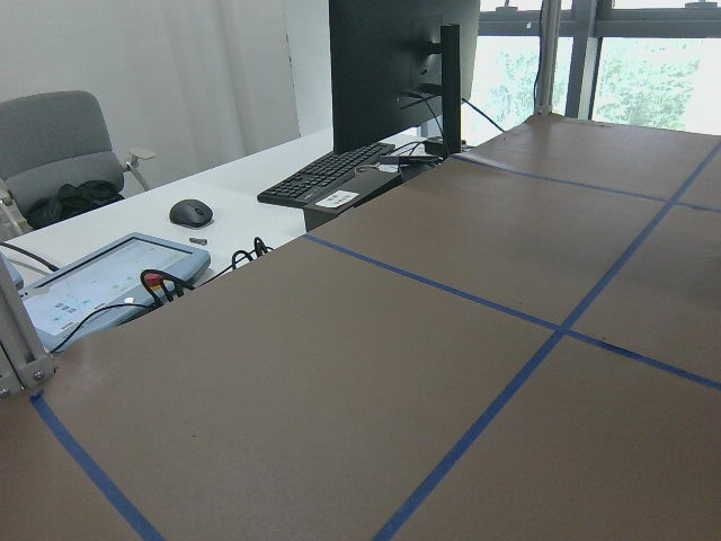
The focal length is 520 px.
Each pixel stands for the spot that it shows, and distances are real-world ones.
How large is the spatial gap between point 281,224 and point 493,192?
43.0 cm

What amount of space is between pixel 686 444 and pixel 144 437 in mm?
444

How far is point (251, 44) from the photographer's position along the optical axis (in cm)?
224.4

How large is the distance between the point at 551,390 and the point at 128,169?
208.6 cm

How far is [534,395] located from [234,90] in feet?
7.530

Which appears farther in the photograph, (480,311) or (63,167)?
(63,167)

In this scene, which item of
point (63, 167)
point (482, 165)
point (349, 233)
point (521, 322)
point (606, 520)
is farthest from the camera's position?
point (63, 167)

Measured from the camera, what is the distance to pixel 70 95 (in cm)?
198.4

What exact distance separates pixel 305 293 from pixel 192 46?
86.36 inches

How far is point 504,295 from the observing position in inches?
23.82

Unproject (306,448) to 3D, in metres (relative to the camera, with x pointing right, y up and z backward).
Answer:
(-0.044, -0.145, -0.432)

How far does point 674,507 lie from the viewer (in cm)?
36.1

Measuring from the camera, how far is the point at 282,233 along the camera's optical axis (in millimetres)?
1024

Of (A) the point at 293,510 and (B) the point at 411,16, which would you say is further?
(B) the point at 411,16

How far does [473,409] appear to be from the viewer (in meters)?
0.455

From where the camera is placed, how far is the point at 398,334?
556 mm

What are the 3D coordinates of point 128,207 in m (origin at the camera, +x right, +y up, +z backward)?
(-0.533, 0.149, -1.203)

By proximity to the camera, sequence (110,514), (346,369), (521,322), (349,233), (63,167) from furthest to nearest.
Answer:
(63,167), (349,233), (521,322), (346,369), (110,514)

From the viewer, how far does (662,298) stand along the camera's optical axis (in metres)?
0.578

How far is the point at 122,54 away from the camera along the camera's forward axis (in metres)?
2.335

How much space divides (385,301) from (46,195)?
1.841m

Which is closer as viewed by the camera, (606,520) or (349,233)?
(606,520)

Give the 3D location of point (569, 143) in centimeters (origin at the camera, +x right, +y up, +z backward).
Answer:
(42.4, 26.2, -106.1)
